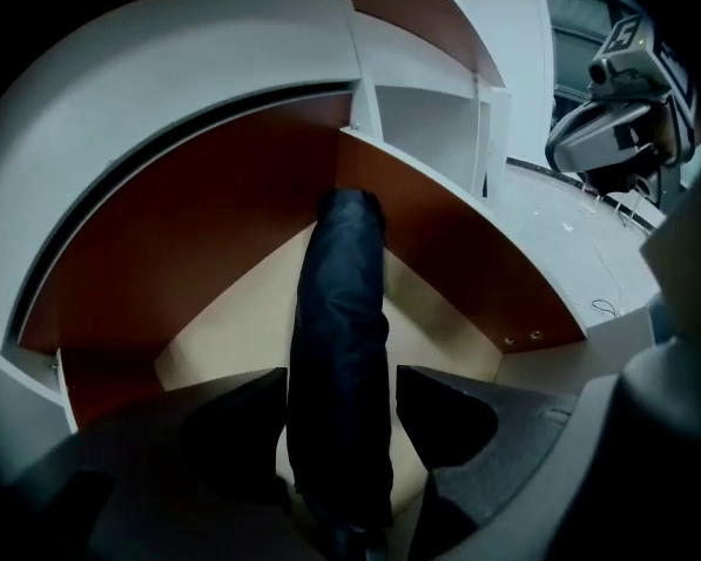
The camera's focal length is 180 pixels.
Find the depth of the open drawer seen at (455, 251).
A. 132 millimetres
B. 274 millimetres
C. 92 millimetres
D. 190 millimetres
A
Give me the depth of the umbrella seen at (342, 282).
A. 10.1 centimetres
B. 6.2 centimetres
A
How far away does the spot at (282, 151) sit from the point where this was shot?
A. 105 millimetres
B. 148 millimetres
A
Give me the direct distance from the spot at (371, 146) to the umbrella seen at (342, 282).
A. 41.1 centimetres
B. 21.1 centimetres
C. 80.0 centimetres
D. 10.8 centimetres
D
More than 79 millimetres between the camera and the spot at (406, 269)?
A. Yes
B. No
A
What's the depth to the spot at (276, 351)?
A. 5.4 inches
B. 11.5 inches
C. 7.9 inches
A
